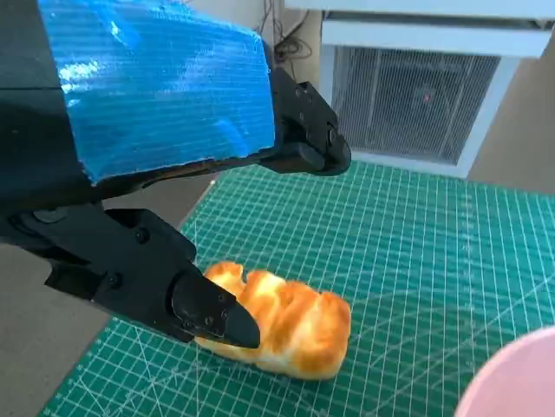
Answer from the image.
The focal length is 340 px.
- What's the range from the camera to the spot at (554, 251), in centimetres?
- 29.5 cm
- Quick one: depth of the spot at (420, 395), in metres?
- 0.218 m
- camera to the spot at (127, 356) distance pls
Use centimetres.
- 24.3 cm
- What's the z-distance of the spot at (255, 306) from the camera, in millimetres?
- 225 mm
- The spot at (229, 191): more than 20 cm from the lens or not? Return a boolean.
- True
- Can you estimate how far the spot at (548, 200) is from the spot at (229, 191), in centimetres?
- 32.8 cm
